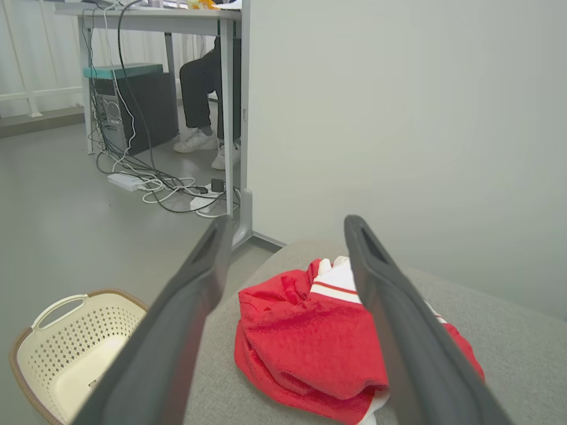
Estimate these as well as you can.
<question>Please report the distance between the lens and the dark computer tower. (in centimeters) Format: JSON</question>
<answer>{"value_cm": 173.6}</answer>
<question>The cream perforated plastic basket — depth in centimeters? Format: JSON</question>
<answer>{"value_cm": 64.9}</answer>
